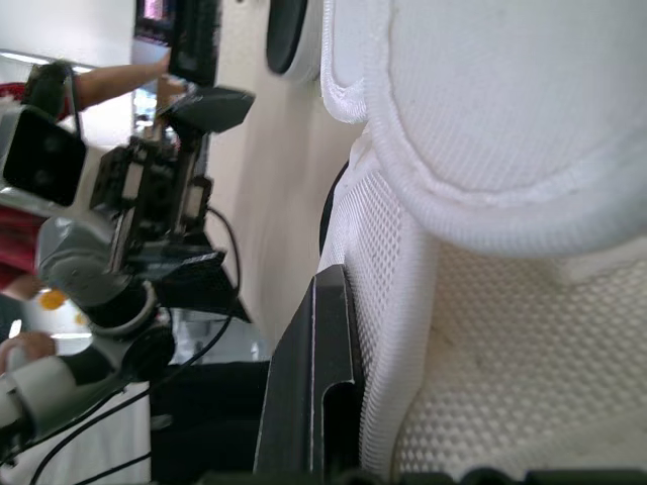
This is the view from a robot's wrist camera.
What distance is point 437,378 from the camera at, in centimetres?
Estimated at 6.1 cm.
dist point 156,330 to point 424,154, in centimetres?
The distance is about 38.5 cm.
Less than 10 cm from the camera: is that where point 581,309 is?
Yep.
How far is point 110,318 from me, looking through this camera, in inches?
Looks like 14.0 in.
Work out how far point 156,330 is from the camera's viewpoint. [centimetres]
38.8 cm, roughly.
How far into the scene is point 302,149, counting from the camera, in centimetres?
Its depth is about 30.8 cm.
